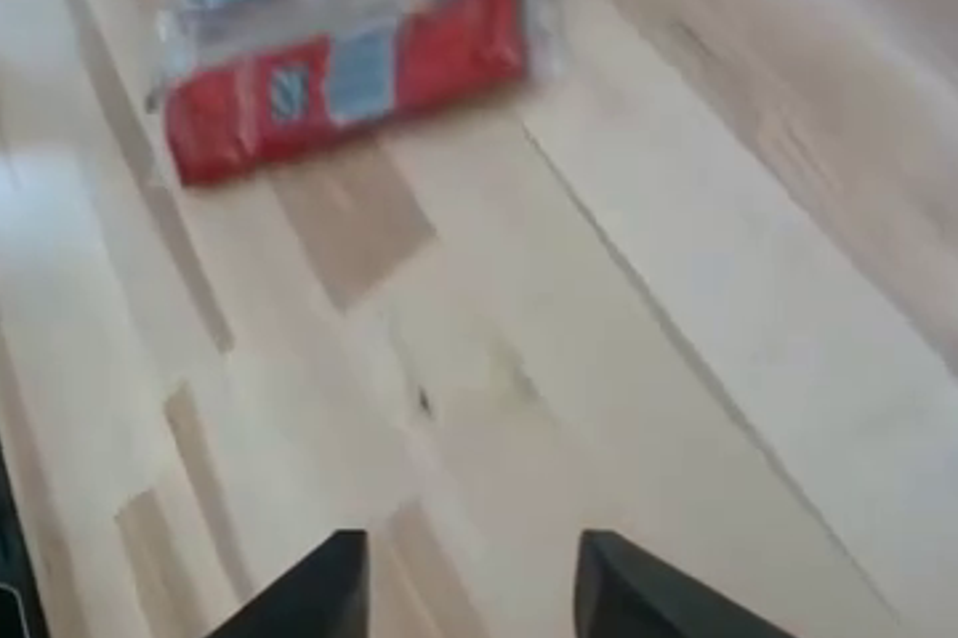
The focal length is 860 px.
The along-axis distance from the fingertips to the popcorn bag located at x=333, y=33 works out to 27.2cm.
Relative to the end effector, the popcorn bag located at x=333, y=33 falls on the left.
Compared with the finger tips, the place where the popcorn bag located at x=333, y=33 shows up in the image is higher.
